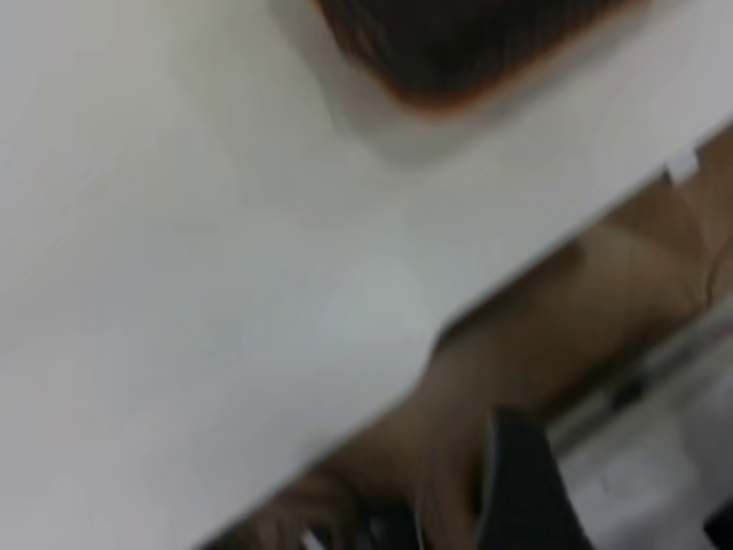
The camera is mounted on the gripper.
Q: Measure how far the surface at (54,150) and the surface at (580,355) are from each other. [inches] Just the number.
A: 39.7
Q: Measure how far the surface at (105,158) and the surface at (402,440) are from each other. [inches] Just the number.
A: 34.6
Q: Measure how far the surface at (125,96) and the surface at (363,472) are from each other. [inches] Just the number.
A: 35.1
